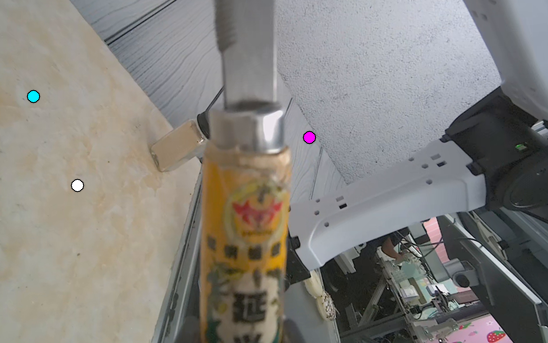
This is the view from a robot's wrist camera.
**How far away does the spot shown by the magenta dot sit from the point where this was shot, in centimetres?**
66.2

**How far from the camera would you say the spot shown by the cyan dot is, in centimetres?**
28.0

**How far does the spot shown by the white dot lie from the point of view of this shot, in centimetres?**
28.7

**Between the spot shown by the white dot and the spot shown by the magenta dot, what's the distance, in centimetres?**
47.5

